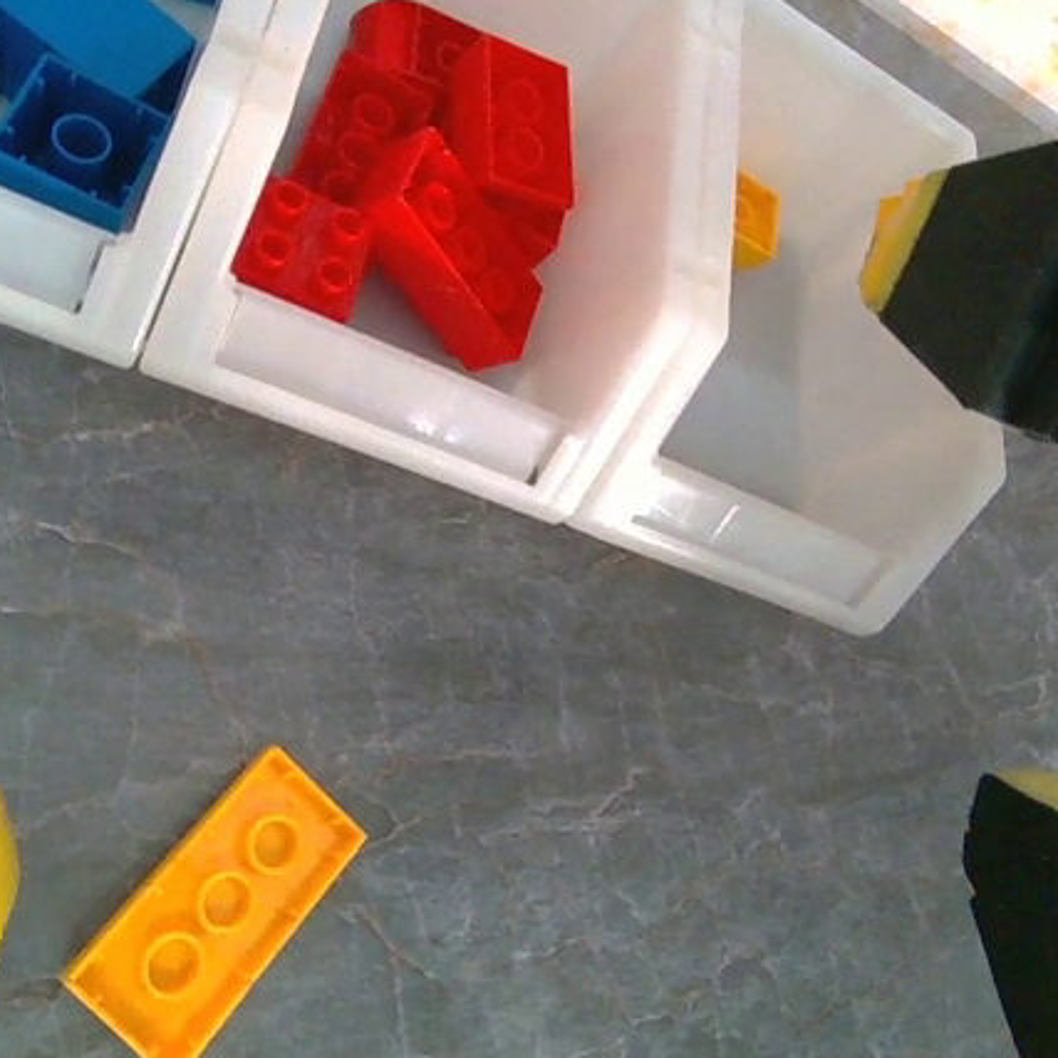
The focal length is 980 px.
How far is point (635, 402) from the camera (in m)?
0.255
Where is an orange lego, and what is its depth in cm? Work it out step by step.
Location: (167, 972)
Opposite edges: (164, 860), (273, 958)
Apparent size = sqrt((273 - 164)^2 + (958 - 860)^2) = 147 px
True size ≈ 3.3 cm
Distance = focal length * true size / apparent size = 980 * 3.3 / 147 = 22.0 cm
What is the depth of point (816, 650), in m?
0.341
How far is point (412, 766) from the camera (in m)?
0.258
